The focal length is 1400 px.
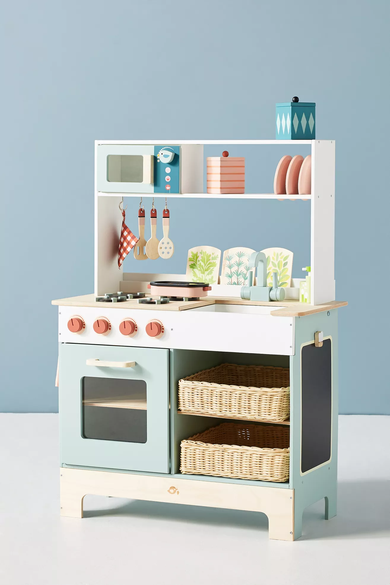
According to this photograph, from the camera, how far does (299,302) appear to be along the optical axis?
5.58 metres

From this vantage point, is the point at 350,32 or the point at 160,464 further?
the point at 350,32

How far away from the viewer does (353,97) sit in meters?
8.16

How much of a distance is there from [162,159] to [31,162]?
3087 mm

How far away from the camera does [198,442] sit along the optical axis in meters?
5.29

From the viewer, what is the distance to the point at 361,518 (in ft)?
18.3

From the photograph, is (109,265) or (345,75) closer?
(109,265)

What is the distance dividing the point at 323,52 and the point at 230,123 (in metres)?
0.69

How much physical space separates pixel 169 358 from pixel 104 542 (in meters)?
0.72

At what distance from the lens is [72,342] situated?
5.56 metres

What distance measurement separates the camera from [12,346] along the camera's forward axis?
8752 millimetres

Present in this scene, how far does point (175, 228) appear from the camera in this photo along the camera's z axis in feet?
27.9

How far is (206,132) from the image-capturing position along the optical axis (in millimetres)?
8370

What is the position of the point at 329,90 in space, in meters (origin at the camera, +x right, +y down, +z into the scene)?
(0.78, -1.18, 8.18)

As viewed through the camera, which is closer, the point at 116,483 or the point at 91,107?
the point at 116,483

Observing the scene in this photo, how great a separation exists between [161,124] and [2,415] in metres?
2.05

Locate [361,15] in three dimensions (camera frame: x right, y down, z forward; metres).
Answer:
(0.96, -1.60, 8.09)

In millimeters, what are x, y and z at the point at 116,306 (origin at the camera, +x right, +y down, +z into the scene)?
(-305, 53, 5428)

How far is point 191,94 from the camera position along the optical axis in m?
8.37

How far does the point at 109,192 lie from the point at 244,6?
275cm

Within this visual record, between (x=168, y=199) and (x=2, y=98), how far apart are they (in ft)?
4.39
